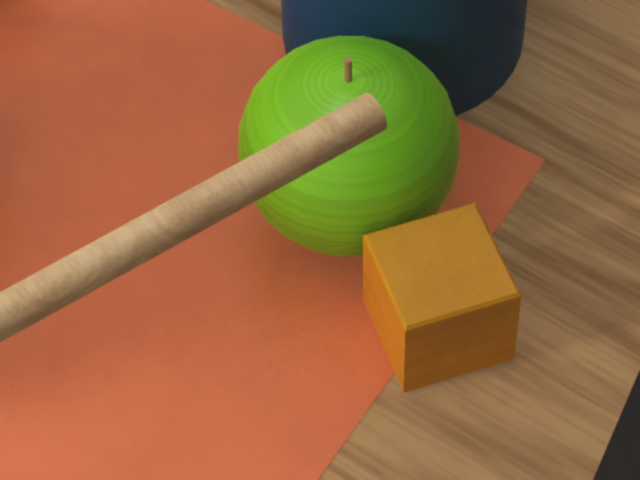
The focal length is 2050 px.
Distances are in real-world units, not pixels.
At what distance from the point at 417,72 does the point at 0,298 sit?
0.817ft

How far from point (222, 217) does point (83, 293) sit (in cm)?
3.7

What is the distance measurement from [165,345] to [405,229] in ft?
0.299

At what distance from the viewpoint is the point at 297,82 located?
0.666 metres

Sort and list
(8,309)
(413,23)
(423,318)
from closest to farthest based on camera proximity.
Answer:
(8,309)
(423,318)
(413,23)

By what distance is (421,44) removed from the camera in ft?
2.311

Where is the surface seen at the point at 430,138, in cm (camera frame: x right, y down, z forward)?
(3.6, -3.3, 66.4)

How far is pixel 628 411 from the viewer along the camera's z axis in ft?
2.156

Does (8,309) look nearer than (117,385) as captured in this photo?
Yes

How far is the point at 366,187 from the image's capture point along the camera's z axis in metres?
0.657

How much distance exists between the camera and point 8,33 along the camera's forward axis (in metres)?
0.769

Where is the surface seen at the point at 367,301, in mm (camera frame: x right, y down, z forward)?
(16, 21, 688)

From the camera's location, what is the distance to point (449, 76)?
72.2 cm

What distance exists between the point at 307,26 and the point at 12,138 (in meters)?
0.115

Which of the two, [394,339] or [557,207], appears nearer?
[394,339]

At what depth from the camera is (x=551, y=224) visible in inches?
28.08

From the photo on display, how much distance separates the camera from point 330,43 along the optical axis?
0.678 meters

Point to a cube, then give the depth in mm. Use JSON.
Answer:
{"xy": [440, 297], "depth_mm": 648}
